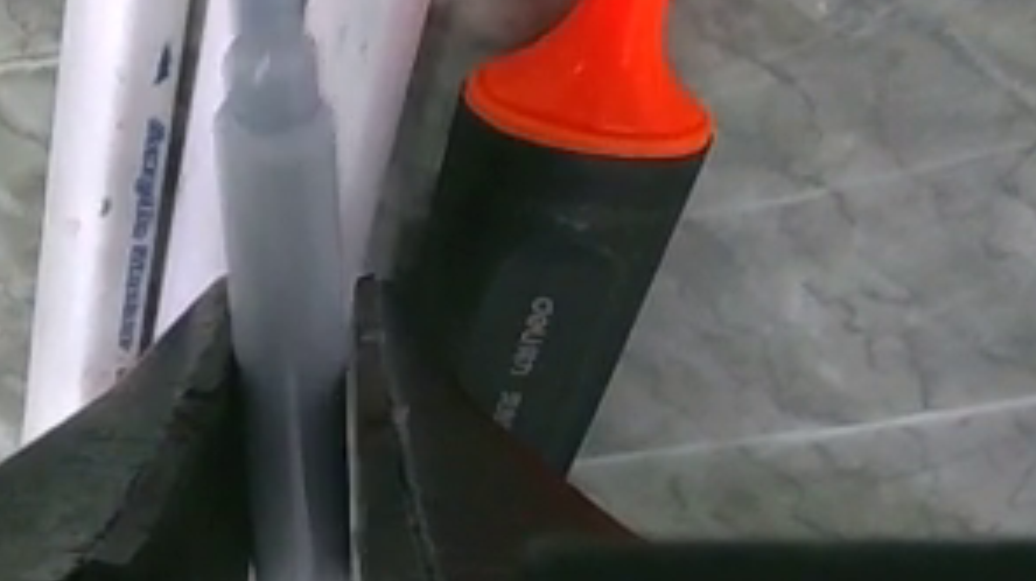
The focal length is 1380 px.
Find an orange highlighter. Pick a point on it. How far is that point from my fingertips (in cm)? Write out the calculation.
Where the fingertips would meet: pixel (302, 310), depth ~ 14.9 cm
Orange highlighter: pixel (579, 138), depth ~ 14.1 cm
Ahead = object depth - fingertip depth = 14.1 - 14.9 = -0.8 cm
Right of the fingertips ~ 2.9 cm
Down from the fingertips ~ -1.9 cm
Distance = sqrt(ahead**2 + right**2 + down**2) = sqrt((-0.8)**2 + 2.9**2 + (-1.9)**2) = 3.6 cm
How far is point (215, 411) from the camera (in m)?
0.11
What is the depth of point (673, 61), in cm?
15.5
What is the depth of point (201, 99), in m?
0.15
